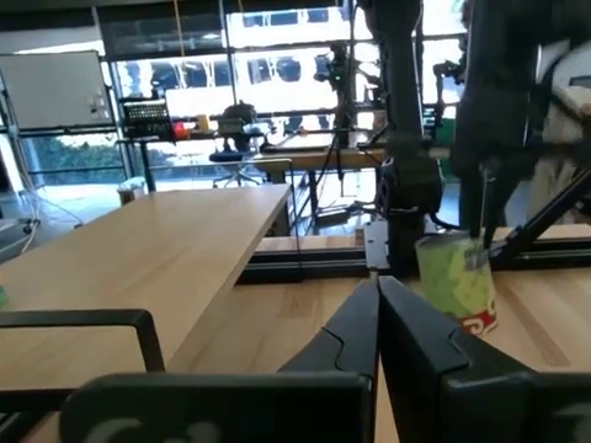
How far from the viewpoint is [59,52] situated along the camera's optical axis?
147.16 inches

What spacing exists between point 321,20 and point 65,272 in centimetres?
385.4

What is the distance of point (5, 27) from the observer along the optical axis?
398.6 centimetres

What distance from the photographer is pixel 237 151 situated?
3607mm

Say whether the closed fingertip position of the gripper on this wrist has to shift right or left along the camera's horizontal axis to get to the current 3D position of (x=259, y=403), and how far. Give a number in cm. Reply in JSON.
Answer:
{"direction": "left", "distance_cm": 2.5}

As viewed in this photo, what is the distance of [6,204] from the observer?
3901 millimetres

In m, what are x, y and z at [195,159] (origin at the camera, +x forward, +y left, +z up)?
(3.750, 0.898, 0.566)

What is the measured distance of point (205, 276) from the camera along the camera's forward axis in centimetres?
28.1

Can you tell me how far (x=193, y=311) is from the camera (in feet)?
0.77

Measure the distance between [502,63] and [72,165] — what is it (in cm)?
429.7

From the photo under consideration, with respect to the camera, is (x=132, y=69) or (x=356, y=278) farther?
(x=132, y=69)

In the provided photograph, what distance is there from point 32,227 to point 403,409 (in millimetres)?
4279

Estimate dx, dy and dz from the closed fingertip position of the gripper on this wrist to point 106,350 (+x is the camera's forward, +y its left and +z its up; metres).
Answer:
(0.098, 0.114, -0.043)

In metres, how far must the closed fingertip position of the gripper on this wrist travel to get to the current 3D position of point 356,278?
0.48

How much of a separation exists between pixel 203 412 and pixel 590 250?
66.6 cm

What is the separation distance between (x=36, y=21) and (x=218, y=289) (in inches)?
187.30

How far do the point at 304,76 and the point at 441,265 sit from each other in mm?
3623

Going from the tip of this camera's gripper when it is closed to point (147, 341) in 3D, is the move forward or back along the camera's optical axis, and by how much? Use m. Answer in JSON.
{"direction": "forward", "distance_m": 0.062}

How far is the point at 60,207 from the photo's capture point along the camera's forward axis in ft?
12.85

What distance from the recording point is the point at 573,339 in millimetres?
387

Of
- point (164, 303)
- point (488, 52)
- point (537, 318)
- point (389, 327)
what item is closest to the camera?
point (389, 327)

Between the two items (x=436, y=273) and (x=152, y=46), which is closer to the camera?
(x=436, y=273)

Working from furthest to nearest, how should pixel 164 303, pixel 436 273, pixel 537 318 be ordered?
pixel 537 318, pixel 436 273, pixel 164 303

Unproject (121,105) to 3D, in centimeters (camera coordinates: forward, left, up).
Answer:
(373.5, 153.9, 103.9)

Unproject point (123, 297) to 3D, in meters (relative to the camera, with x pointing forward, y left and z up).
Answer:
(0.261, 0.107, -0.048)

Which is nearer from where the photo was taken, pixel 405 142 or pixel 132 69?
pixel 405 142

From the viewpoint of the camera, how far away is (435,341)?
2.61 inches
